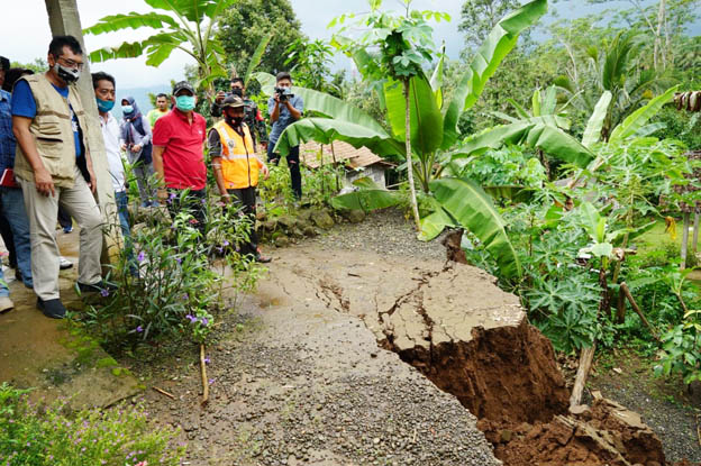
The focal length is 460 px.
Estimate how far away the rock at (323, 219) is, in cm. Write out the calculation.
Endpoints: (311, 220), (333, 220)
Actual span ≈ 29.8 cm
Span in pixels = 333 - 311 = 22 px
Depth = focal length · actual span / span in pixels = 460 · 29.8 / 22 = 623.1 cm
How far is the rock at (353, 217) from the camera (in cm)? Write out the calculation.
Endpoints: (339, 214), (365, 214)
Actual span ≈ 36.7 cm
Span in pixels = 365 - 339 = 26 px
Depth = focal length · actual span / span in pixels = 460 · 36.7 / 26 = 649.3 cm
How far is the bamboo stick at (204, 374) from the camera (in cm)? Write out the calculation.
Endpoints: (203, 344), (205, 403)
Actual span ≈ 36.4 cm
Span in pixels = √((205 - 203)² + (403 - 344)²) = 59 px
Depth = focal length · actual span / span in pixels = 460 · 36.4 / 59 = 283.8 cm
